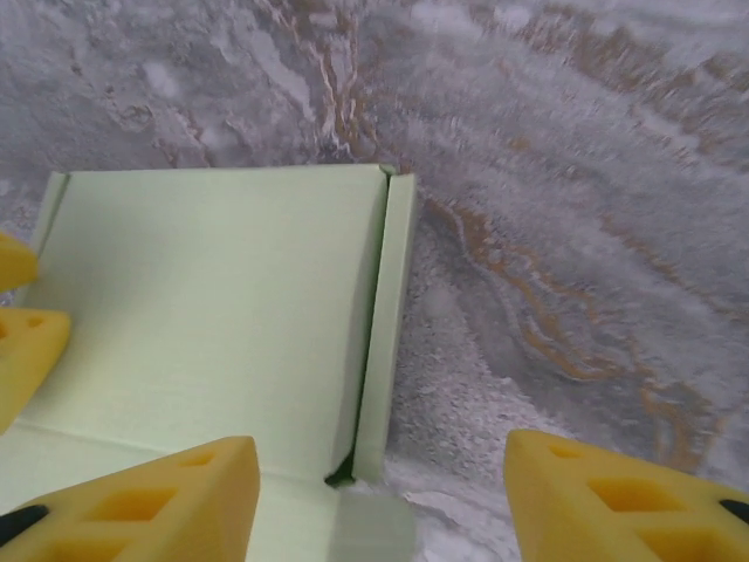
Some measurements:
Query: Left/right offset of the card @ (211, 305) with respect to the end effector in cm? Format: JSON Positive means left.
Result: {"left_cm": 5.6}
Query: Forward gap along the approach axis between gripper tips and the card @ (211, 305) in cm? Format: JSON
Result: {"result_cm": 6.5}
